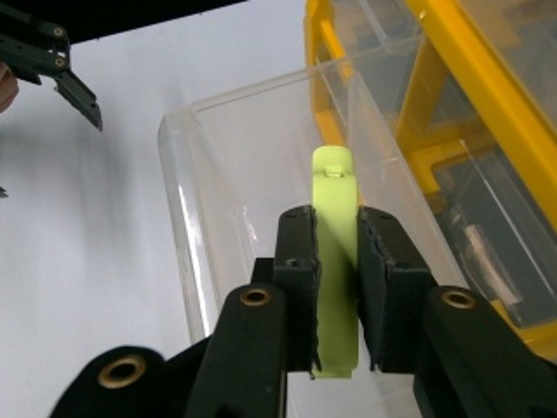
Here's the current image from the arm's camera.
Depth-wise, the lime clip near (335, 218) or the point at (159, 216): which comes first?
The lime clip near (335, 218).
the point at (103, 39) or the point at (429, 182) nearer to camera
The point at (429, 182).
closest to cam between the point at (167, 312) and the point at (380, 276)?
The point at (380, 276).
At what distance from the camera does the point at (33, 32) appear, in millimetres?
262 millimeters.
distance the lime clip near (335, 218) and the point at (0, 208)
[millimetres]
387 millimeters.
